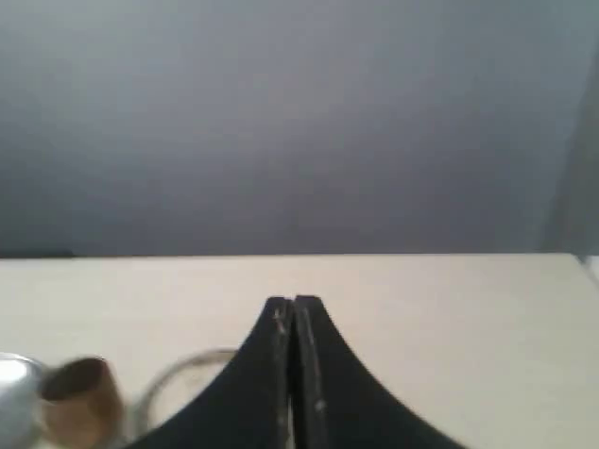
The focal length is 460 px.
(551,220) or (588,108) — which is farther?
(551,220)

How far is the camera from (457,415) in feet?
1.662

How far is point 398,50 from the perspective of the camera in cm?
84.7

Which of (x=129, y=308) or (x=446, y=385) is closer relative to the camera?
(x=446, y=385)

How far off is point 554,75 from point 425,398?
0.668 meters

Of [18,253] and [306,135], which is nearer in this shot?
[306,135]

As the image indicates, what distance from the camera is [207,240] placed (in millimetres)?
1067

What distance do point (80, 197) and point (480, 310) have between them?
0.821 metres

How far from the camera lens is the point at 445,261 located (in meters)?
0.744

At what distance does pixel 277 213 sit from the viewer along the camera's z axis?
1029 millimetres

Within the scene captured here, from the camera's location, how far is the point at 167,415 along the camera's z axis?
17.62 inches

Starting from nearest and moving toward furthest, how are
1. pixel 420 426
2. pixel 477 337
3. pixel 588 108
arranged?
1. pixel 420 426
2. pixel 477 337
3. pixel 588 108

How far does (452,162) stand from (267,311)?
929mm

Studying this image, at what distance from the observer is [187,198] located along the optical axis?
3.309ft

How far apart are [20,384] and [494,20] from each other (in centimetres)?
90.1

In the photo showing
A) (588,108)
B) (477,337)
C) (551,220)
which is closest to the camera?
(477,337)

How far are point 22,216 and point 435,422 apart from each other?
37.20 inches

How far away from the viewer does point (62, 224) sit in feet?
3.418

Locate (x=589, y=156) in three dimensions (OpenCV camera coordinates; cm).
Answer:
(57.2, -13.6, 92.7)

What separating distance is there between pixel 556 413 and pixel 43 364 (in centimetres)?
59.0

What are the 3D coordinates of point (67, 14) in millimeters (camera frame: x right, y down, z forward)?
(-402, -365, 798)

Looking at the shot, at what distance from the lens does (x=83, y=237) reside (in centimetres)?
106.1

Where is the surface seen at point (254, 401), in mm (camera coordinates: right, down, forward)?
(-7, 27, 73)
